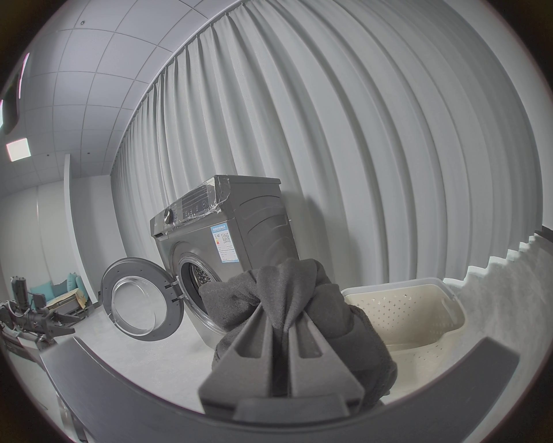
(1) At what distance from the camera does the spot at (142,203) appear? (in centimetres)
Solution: 173.6 cm
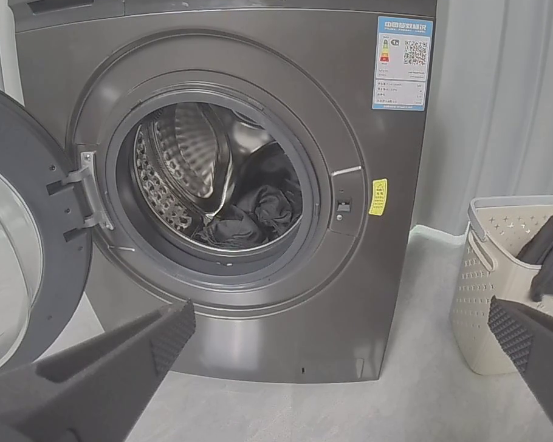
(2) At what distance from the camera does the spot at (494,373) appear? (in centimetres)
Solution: 61.3 cm
